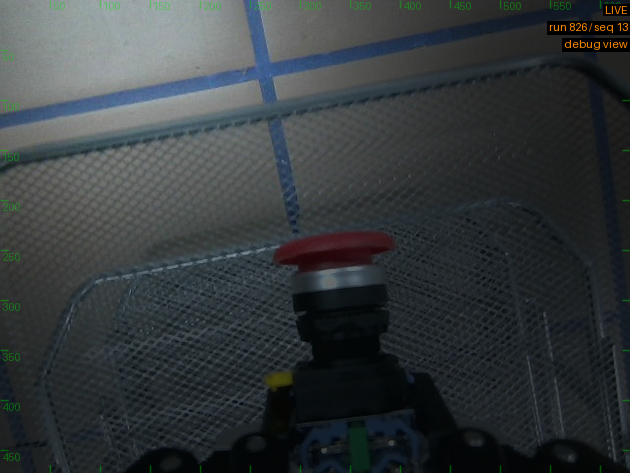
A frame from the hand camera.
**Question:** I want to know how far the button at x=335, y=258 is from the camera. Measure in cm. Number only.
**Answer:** 15.8

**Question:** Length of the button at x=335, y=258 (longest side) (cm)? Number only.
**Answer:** 4.4

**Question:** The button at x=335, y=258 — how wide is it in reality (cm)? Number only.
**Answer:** 1.2

